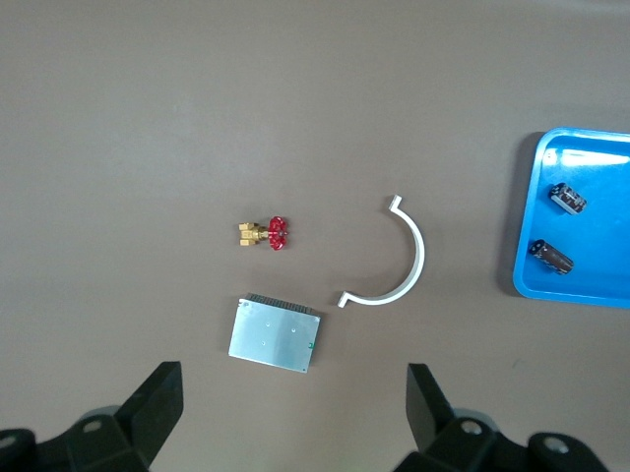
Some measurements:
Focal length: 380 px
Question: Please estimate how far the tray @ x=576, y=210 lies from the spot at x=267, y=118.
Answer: 0.50 metres.

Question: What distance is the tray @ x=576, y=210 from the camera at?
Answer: 0.58 metres.

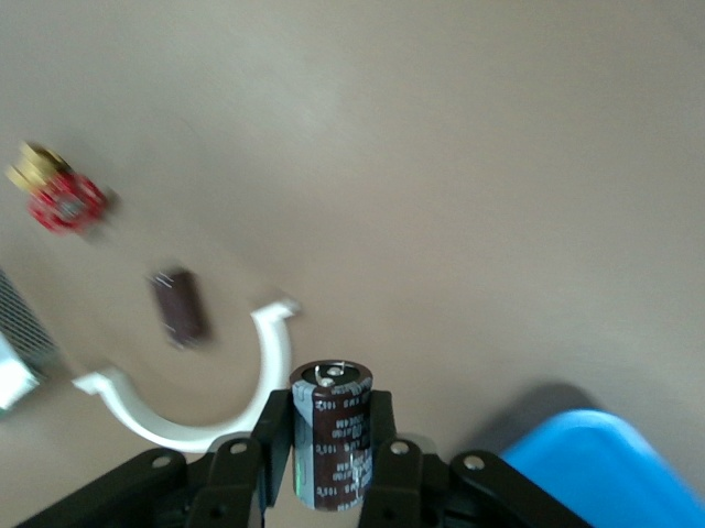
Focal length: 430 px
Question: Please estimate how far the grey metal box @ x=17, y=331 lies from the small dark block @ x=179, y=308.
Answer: 0.15 metres.

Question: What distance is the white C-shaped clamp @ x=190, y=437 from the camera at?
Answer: 0.36 metres.

